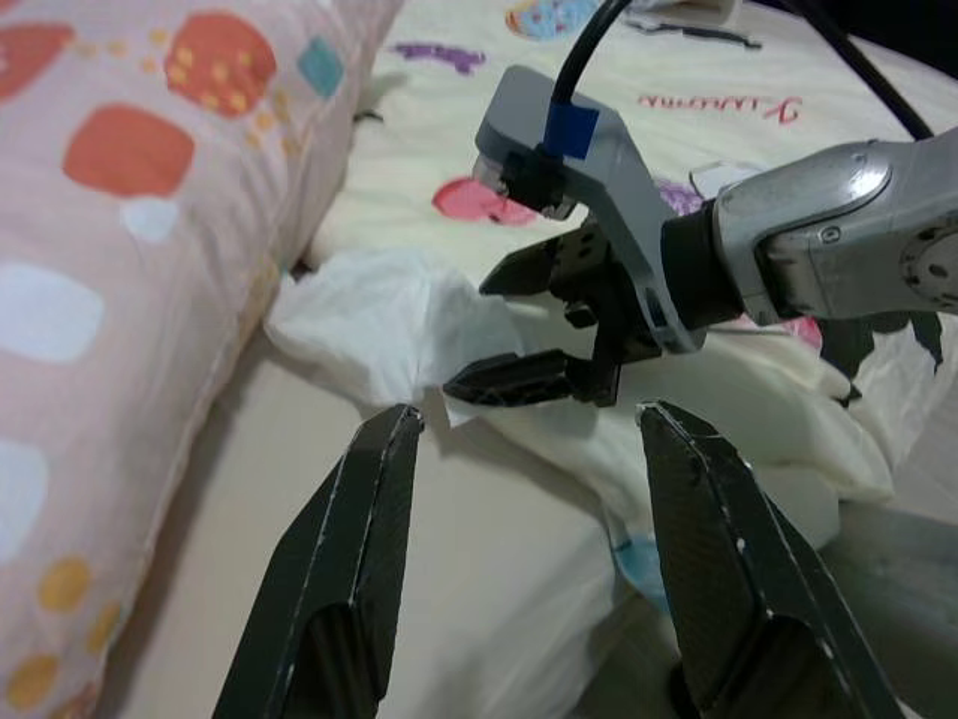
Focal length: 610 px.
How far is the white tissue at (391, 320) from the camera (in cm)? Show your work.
Physical size ≈ 10.2 cm
Opposite edges: (305, 360), (471, 284)
Apparent size = √((471 − 305)² + (360 − 284)²) = 183 px
Depth = focal length × physical size / apparent size = 610 × 10.2 / 183 = 34.0 cm
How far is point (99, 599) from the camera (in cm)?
20.7
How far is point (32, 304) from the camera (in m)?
0.224
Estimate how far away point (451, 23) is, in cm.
72.2
